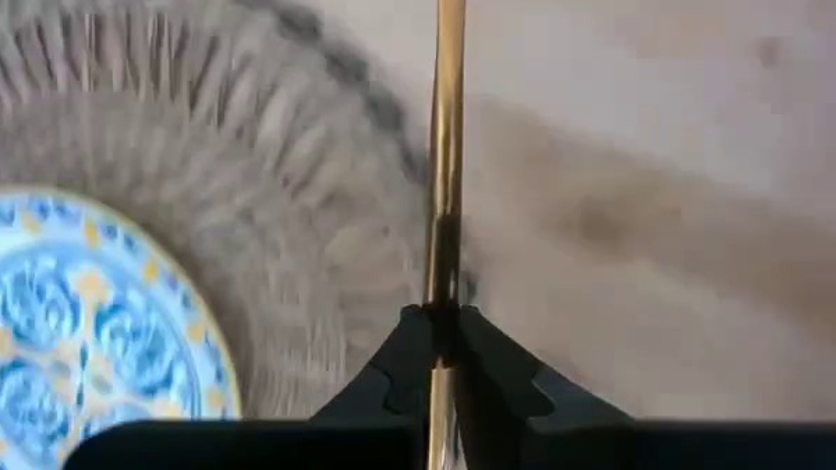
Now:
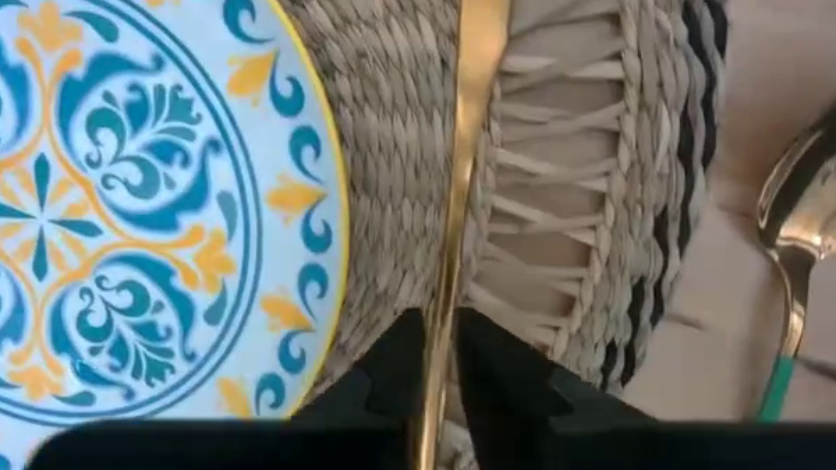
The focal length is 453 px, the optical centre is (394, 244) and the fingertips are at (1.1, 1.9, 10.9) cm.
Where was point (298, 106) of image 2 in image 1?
[219, 358]
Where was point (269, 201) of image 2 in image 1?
[205, 396]
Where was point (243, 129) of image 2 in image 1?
[193, 357]
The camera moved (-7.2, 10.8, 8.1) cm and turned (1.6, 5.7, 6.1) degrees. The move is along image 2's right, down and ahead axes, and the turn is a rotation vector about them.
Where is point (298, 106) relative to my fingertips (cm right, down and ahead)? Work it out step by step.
Same point in image 1: (219, 358)
Lens distortion: small
Corrected for the turn = (219, 358) rotated by (-1.6, -5.7, -6.1) degrees = (178, 398)
Disparity in y = 398 - 106 = 292 px
Pixels from centre = 398 - 244 = 154 px
Depth = (focal length * move down - pixels from centre * move ahead) / disparity = (453 * 10.8 - 154 * 8.1) / 292 = (4892.4 - 1247.4) / 292 = 3645 / 292 = 12.5 cm
Right of the camera = (x - centre x) * depth / focal length = (298 - 394) * 12.5 / 453 = -2.6 cm
Down from the camera = (y - centre y) * depth / focal length = (106 - 244) * 12.5 / 453 = -3.8 cm
Offset = (right, down, depth) - fingertips = (-2.6, -3.8, 12.5) - (1.1, 1.9, 10.9) = (-3.7, -5.7, 1.6) cm
Would closing now pinch that exact spot? no
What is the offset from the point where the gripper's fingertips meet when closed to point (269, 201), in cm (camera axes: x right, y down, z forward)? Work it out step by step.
Same point in image 1: (205, 396)
Lens distortion: small
Corrected for the turn = (205, 396) rotated by (-1.6, -5.7, -6.1) degrees = (167, 441)
Disparity in y = 441 - 201 = 240 px
Pixels from centre = 441 - 244 = 197 px
Depth = (focal length * move down - pixels from centre * move ahead) / disparity = (453 * 10.8 - 197 * 8.1) / 240 = (4892.4 - 1595.7) / 240 = 3296.7 / 240 = 13.7 cm
Right of the camera = (x - centre x) * depth / focal length = (269 - 394) * 13.7 / 453 = -3.8 cm
Down from the camera = (y - centre y) * depth / focal length = (201 - 244) * 13.7 / 453 = -1.3 cm
Offset = (right, down, depth) - fingertips = (-3.8, -1.3, 13.7) - (1.1, 1.9, 10.9) = (-4.9, -3.2, 2.8) cm
Would closing now pinch that exact spot? no
